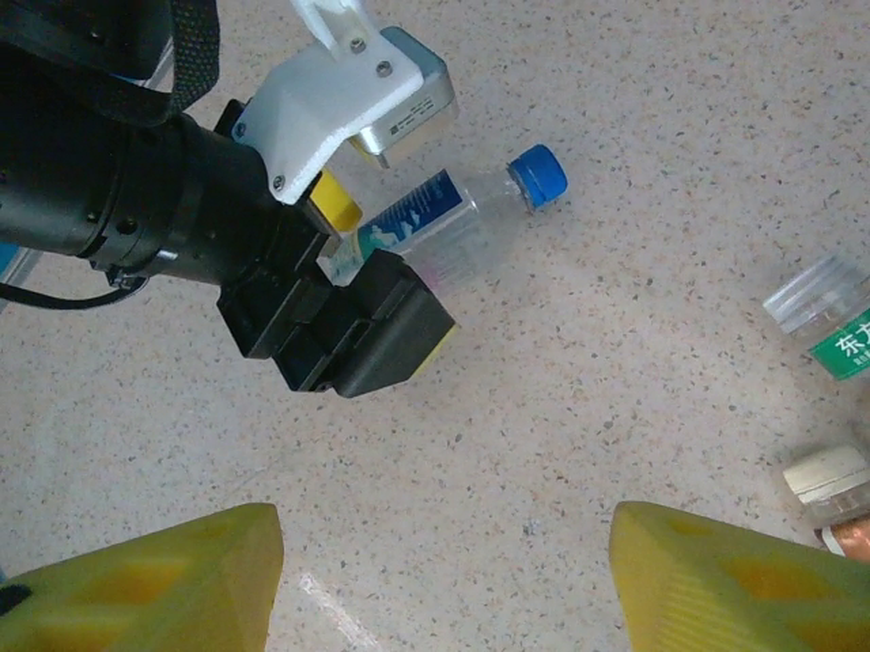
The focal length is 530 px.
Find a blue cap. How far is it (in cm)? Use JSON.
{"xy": [538, 170], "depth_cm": 28.8}
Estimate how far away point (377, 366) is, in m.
0.219
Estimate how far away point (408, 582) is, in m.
0.308
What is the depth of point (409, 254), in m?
0.288
